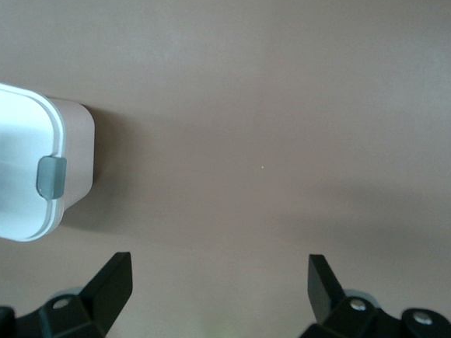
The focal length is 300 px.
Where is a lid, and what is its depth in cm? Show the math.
Pixel: (29, 163)
Opposite edges: (29, 91), (29, 240)
Size in pixels = 240 - 91 = 149 px
Actual size ≈ 23.3 cm
Depth = focal length · actual size / size in pixels = 300 · 23.3 / 149 = 46.9 cm
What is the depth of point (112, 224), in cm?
62.5
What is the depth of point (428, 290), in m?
0.596
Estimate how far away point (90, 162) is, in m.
0.576
